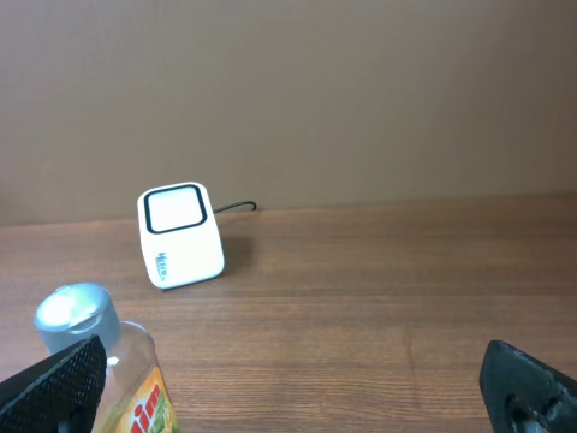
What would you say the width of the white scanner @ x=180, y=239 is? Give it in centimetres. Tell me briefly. The white scanner @ x=180, y=239 has a width of 8.7 cm.
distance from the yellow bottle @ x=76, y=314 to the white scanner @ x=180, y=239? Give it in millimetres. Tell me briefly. From the yellow bottle @ x=76, y=314 to the white scanner @ x=180, y=239 it is 285 mm.
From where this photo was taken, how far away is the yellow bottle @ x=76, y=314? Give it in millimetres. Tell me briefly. The depth of the yellow bottle @ x=76, y=314 is 167 mm.
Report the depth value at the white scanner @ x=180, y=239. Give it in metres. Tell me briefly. The range from the camera to the white scanner @ x=180, y=239 is 0.450 m.
